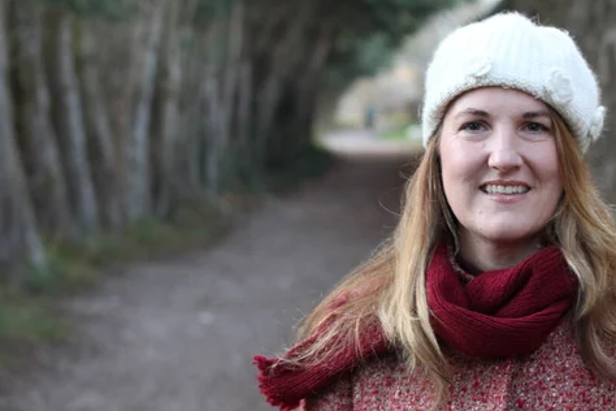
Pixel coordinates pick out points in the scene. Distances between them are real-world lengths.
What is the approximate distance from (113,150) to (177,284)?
132 inches

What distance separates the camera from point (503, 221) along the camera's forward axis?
6.56ft

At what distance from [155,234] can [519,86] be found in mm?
12734

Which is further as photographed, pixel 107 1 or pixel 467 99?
pixel 107 1

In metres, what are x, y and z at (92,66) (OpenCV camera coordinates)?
(-2.80, -1.80, 13.68)

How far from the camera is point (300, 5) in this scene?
830 inches

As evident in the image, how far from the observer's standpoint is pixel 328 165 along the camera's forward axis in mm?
30298

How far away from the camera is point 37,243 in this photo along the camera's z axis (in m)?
10.5

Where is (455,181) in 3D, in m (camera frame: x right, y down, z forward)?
(0.29, -0.05, 2.06)

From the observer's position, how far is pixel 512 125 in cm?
200

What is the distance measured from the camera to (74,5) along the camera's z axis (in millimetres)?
9063

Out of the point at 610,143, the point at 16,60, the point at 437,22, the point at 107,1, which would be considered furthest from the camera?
the point at 437,22

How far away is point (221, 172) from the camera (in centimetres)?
2087

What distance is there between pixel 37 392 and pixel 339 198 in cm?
1546

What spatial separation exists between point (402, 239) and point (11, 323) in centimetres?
697

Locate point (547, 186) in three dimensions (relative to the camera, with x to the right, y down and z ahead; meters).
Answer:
(0.46, -0.04, 2.01)

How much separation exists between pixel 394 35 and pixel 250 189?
16.0 ft

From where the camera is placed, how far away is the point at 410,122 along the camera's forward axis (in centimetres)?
6034

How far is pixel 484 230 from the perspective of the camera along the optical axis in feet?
6.61

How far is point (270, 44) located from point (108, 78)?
942 centimetres

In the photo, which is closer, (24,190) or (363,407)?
(363,407)

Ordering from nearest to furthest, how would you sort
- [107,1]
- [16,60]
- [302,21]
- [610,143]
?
[610,143], [107,1], [16,60], [302,21]
